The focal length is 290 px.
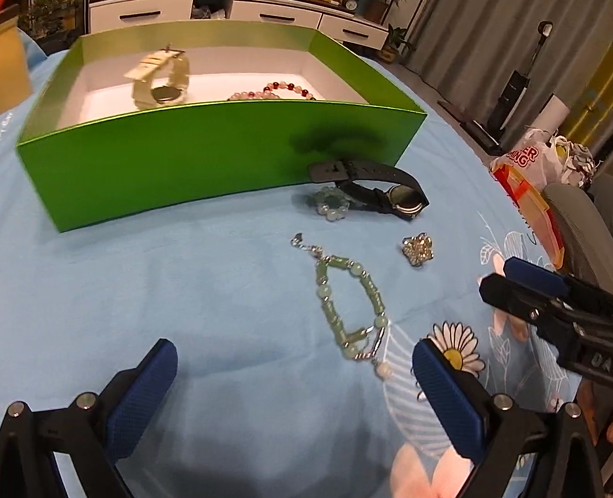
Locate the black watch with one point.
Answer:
[383, 188]

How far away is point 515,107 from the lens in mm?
1406

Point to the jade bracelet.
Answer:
[350,308]

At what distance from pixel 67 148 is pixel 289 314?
5.83 inches

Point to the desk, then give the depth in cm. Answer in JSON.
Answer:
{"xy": [153, 289], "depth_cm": 13.8}

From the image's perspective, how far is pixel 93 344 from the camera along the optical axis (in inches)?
4.35

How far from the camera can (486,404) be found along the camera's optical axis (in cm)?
6.3

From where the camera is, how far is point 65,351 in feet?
0.335

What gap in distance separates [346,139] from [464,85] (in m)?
2.425

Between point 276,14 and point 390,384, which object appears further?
point 276,14

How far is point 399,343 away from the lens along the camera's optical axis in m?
0.165

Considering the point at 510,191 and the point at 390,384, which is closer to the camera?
the point at 390,384

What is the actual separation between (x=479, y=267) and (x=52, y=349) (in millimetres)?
320

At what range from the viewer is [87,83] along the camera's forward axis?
204 millimetres

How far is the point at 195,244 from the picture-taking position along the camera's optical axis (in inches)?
6.33

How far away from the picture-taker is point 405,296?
0.186 meters

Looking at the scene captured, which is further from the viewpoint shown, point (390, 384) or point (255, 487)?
point (390, 384)

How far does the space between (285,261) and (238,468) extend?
4.70 inches

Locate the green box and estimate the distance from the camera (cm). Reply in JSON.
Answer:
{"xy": [219, 148], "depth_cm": 15.1}

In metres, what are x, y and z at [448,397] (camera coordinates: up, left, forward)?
(-0.047, -0.046, 0.076)

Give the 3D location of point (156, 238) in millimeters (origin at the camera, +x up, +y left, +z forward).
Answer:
(7, 89, 155)

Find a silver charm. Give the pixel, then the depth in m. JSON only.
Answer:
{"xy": [417, 250], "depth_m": 0.200}
